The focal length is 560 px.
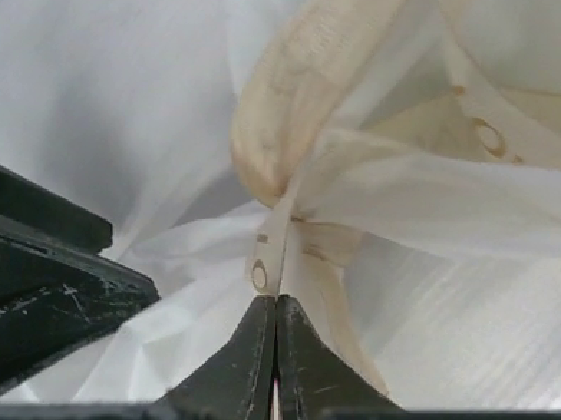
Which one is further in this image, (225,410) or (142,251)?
(142,251)

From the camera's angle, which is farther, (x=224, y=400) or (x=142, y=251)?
(x=142, y=251)

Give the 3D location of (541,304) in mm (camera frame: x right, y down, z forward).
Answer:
(93, 34, 199)

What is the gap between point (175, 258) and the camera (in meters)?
0.217

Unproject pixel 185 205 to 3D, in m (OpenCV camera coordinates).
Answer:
(-0.040, -0.002, 0.239)

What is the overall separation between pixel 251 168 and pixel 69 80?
0.124m

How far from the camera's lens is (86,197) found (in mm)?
253

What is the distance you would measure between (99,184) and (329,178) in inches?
4.74

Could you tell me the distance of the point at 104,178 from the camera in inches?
9.86

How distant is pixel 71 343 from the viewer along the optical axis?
0.593 ft

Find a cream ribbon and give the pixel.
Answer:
[337, 22]

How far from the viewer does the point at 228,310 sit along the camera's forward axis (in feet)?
0.647

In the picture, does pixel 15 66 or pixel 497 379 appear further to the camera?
pixel 15 66

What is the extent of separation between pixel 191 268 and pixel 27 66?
0.131m

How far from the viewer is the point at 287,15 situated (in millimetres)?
225

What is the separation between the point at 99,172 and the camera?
0.824 feet

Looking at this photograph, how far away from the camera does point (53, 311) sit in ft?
0.570

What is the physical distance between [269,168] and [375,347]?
0.085 meters
